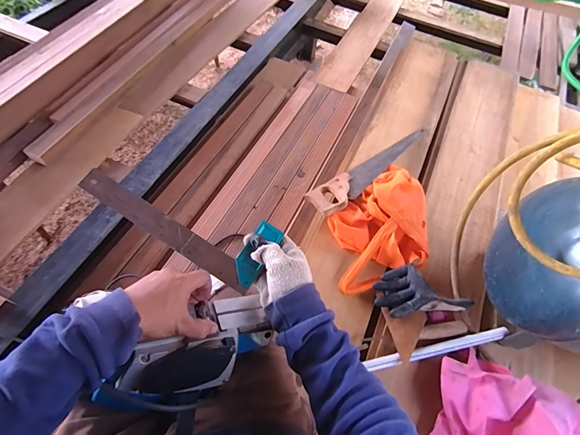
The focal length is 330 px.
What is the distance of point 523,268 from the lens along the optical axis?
569 millimetres

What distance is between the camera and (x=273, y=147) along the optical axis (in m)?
1.335

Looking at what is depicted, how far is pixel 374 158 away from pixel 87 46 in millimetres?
1222

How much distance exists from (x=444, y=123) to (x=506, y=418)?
833 millimetres

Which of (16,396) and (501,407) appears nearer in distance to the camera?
(16,396)

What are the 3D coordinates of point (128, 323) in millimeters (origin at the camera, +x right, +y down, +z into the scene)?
(-181, 119, 368)

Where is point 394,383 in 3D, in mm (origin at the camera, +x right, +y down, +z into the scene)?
(204, 325, 643)

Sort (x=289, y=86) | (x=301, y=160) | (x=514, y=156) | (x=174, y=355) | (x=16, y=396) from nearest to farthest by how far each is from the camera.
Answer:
(x=16, y=396)
(x=174, y=355)
(x=514, y=156)
(x=301, y=160)
(x=289, y=86)

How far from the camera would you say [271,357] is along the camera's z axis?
0.518 m

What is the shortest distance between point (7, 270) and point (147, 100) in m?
1.489

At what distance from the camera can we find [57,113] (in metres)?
1.186

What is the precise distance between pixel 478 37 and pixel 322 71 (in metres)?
1.206

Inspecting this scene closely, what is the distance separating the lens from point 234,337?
0.444 m

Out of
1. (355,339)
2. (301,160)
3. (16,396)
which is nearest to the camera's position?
(16,396)

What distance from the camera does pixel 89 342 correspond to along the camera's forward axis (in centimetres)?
34.6

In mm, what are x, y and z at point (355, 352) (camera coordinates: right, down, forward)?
(86, 177, 432)

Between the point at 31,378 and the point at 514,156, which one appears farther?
the point at 514,156

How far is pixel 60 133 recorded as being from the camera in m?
1.141

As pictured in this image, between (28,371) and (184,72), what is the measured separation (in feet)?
4.535

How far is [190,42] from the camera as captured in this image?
150.9 cm

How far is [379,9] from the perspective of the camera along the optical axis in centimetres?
210.4

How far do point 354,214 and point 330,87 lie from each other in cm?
103.0

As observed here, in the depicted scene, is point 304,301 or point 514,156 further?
point 514,156
